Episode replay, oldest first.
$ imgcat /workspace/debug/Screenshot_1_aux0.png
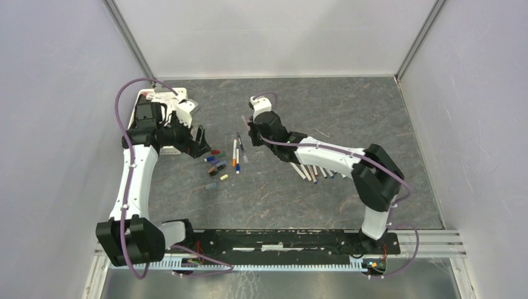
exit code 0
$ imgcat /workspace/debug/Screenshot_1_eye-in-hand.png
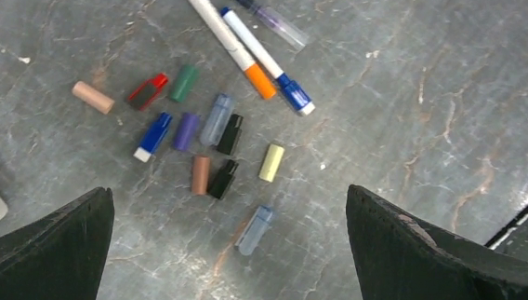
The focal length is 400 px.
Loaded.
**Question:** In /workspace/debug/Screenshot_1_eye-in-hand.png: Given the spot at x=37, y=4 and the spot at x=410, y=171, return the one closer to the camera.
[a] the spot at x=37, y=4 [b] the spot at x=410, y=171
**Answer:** a

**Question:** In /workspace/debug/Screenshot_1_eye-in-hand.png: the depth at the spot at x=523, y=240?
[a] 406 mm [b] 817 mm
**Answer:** a

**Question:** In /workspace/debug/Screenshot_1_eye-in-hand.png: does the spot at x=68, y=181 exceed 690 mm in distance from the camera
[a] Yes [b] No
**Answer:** b

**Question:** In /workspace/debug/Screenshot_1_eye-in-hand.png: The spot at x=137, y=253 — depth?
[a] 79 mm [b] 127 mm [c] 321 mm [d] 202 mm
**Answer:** c

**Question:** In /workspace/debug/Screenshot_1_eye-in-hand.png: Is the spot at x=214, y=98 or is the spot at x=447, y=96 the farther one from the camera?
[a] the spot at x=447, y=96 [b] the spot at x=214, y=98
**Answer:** a

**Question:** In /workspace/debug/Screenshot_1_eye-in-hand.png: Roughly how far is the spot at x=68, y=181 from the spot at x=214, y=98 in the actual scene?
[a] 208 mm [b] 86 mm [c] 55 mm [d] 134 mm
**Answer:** d

